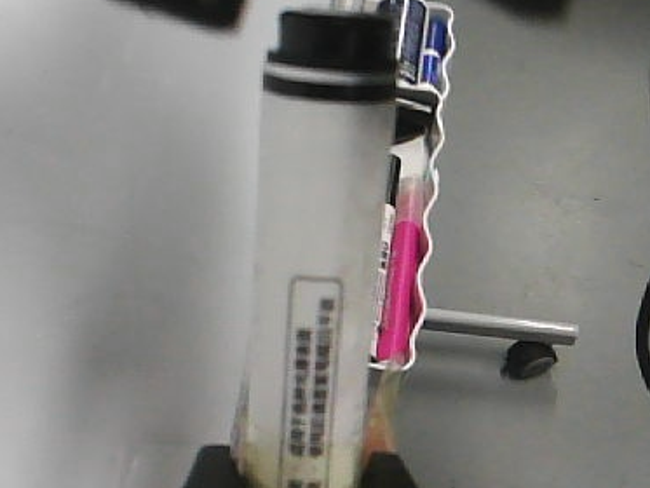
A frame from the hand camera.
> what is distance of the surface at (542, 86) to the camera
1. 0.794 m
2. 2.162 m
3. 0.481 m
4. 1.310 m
4. 1.310 m
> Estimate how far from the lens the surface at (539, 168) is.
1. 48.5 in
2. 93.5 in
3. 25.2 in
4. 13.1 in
1. 48.5 in
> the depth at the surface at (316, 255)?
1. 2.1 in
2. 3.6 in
2. 3.6 in
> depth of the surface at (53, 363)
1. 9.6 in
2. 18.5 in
1. 9.6 in
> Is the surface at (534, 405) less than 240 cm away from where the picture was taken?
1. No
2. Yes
2. Yes
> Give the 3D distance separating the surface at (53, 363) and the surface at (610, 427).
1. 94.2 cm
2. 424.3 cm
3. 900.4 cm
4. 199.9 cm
1. 94.2 cm
